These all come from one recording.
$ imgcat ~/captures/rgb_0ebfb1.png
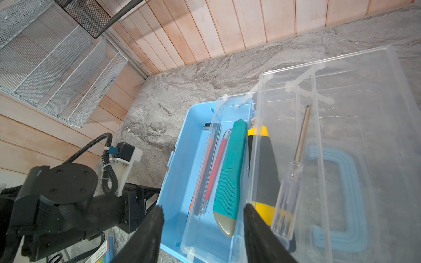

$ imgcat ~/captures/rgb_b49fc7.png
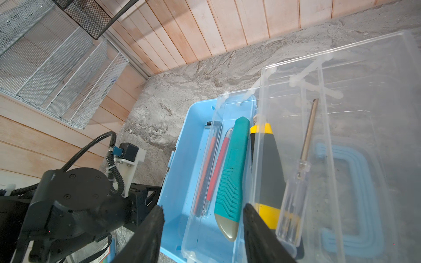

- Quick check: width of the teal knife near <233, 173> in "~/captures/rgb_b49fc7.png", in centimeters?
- about 2.9 centimeters
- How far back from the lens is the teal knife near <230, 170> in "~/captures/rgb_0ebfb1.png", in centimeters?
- about 21.3 centimeters
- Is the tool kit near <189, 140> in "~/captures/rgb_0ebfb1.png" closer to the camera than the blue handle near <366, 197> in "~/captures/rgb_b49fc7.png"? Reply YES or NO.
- NO
